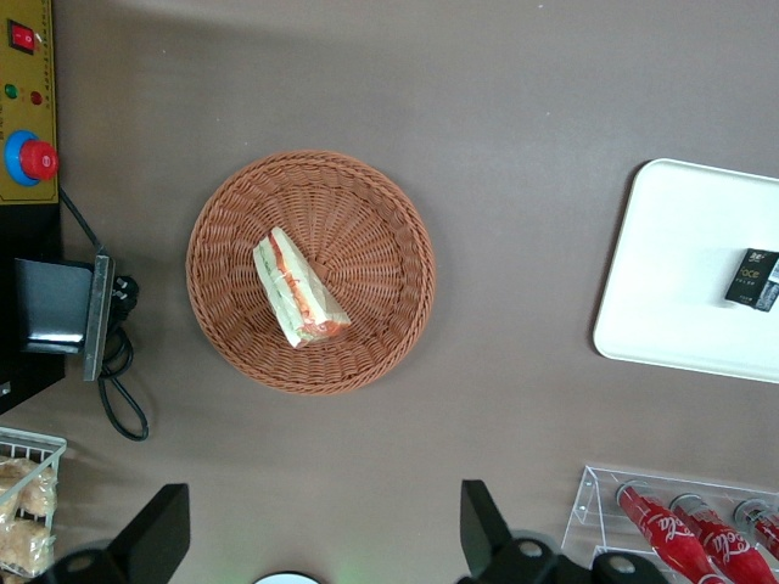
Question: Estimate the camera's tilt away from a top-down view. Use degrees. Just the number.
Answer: 11

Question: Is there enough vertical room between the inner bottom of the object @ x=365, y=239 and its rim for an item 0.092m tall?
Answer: No

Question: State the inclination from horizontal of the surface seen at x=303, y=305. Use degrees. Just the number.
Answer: 40

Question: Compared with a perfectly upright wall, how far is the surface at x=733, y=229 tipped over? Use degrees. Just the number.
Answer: 90

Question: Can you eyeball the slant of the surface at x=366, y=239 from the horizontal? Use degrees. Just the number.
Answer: 1

